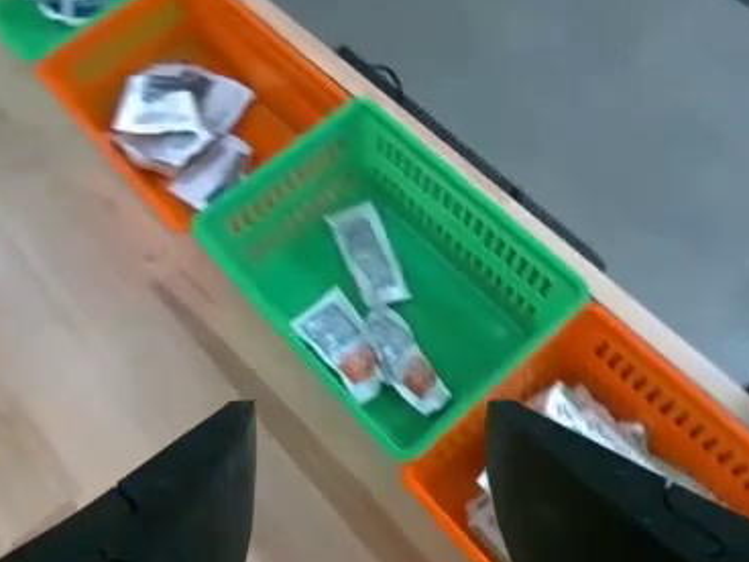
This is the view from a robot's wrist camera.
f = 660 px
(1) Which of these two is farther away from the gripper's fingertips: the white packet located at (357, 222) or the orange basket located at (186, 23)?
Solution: The orange basket.
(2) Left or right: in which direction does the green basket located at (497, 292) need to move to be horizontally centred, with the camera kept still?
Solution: Left.
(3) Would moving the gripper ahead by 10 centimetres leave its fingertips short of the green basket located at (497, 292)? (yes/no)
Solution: Yes.
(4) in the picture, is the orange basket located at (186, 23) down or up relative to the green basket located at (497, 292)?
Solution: Up.
